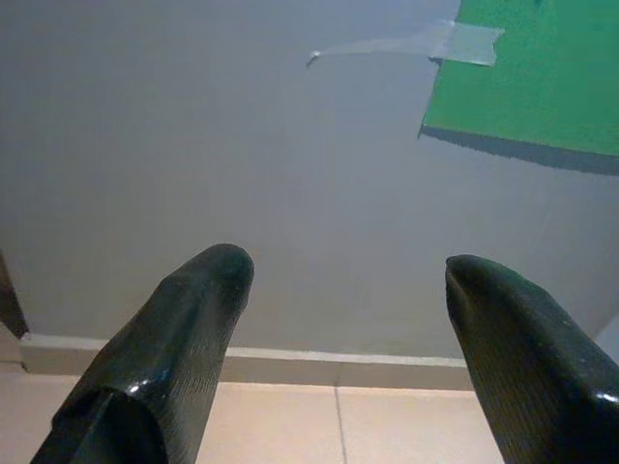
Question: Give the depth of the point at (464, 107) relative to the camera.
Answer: Approximately 0.59 metres

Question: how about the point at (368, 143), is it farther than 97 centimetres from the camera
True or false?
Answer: False

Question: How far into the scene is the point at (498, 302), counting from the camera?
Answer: Approximately 0.08 metres

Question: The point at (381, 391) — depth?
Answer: Approximately 0.95 metres

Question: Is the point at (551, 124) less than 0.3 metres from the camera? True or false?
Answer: False

